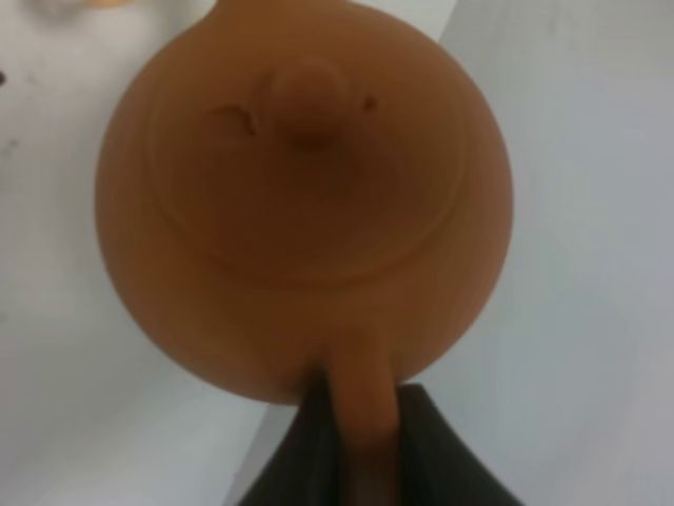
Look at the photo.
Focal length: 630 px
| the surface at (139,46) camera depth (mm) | 195 |
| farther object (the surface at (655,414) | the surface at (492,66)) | surface at (492,66) |
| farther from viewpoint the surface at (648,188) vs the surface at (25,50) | surface at (648,188) |
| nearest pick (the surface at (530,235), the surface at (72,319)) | surface at (72,319) |
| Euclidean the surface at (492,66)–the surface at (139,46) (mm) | 220 |
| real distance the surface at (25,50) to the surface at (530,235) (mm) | 249 |
